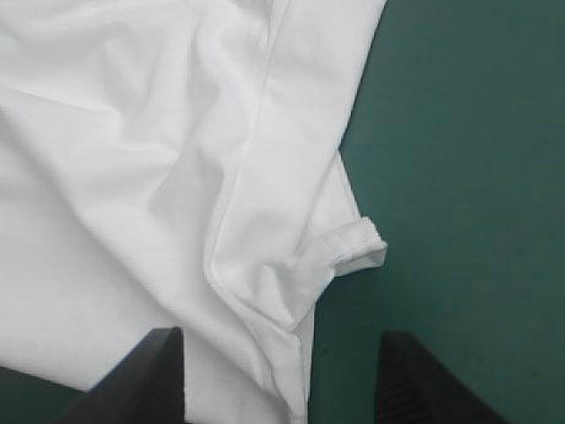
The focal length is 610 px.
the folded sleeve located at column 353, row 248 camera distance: 30.5 centimeters
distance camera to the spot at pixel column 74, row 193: 32.6 centimeters
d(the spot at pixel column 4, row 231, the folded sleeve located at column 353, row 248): 19.2 centimeters
